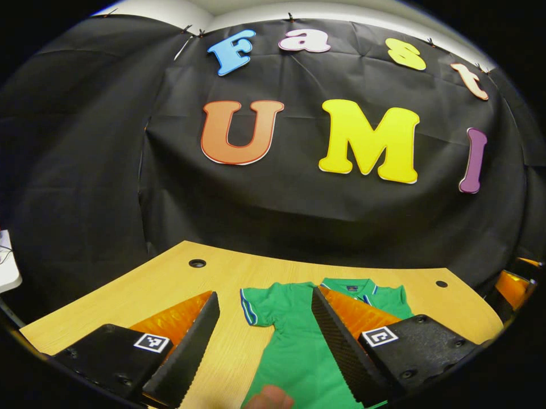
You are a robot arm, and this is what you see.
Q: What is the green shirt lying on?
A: The green shirt is lying on the light wooden table.
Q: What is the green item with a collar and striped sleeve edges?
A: It is a green polo shirt.
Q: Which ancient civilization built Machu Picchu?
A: Machu Picchu was built by the Inca.
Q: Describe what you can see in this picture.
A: A gripper with black and orange fingers is held over a green shirt on a light wooden table, in front of a black backdrop with colorful letters on it.
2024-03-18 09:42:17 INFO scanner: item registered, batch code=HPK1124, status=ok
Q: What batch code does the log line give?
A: The batch code is HPK1124.
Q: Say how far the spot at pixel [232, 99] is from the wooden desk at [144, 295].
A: Approximately 28 inches
